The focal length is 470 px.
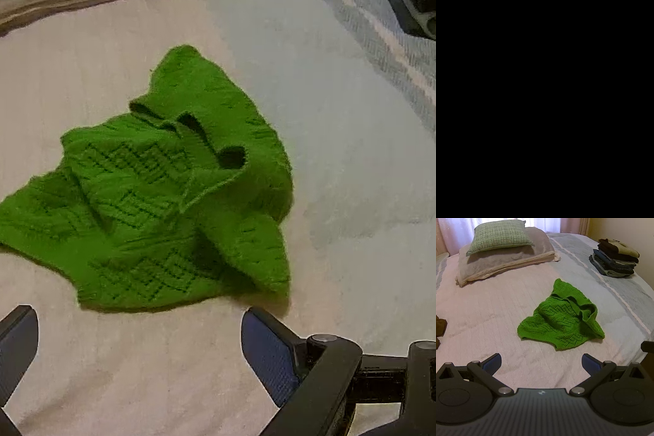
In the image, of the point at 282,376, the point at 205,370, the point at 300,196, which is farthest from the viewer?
the point at 300,196

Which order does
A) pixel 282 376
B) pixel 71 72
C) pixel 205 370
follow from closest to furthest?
pixel 282 376 → pixel 205 370 → pixel 71 72

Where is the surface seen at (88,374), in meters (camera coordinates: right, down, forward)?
(-0.107, 0.136, 0.374)

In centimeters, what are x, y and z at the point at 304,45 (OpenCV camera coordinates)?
(12.7, -23.8, 61.8)

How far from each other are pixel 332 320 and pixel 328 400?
335 millimetres

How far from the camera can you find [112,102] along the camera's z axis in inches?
22.49

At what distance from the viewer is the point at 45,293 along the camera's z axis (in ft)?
1.387

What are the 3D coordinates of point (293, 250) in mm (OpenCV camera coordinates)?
(72, 31, 437)

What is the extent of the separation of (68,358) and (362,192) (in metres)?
0.330

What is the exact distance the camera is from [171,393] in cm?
36.3

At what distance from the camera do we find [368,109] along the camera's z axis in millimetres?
540

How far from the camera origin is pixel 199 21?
2.181 ft

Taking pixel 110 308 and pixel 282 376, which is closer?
pixel 282 376

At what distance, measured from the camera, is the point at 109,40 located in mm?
650

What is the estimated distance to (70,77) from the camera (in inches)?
23.86

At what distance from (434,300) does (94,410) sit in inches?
12.32

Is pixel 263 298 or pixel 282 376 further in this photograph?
pixel 263 298

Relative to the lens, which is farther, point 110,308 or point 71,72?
point 71,72

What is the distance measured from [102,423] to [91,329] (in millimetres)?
89

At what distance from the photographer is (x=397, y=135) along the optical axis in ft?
1.685

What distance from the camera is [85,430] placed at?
344 mm

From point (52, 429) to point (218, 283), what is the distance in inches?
7.61

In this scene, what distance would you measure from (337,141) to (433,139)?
122 mm
